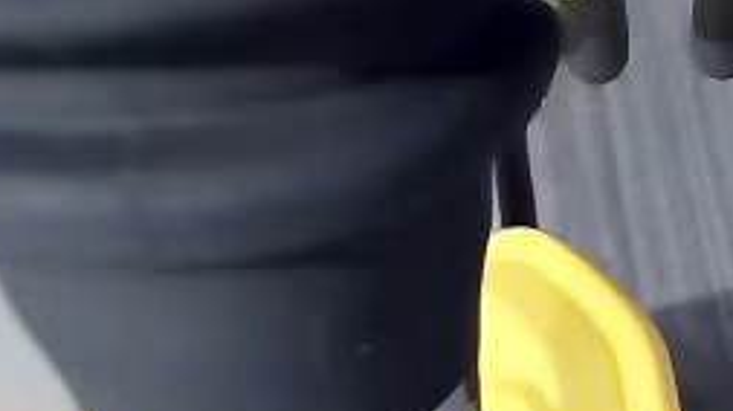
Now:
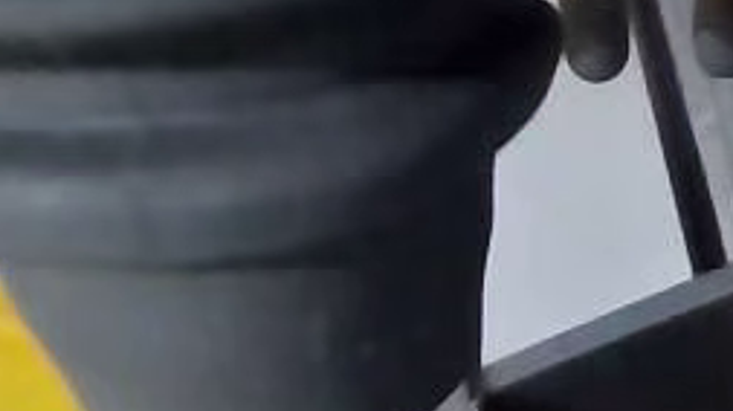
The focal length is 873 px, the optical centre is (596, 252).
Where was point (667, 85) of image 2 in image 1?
hidden
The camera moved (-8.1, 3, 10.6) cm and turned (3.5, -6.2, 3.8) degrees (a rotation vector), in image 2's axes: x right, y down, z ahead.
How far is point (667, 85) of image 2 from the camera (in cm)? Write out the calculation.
In image 1: hidden, so can't triangulate
Depth ≈ 90.3 cm
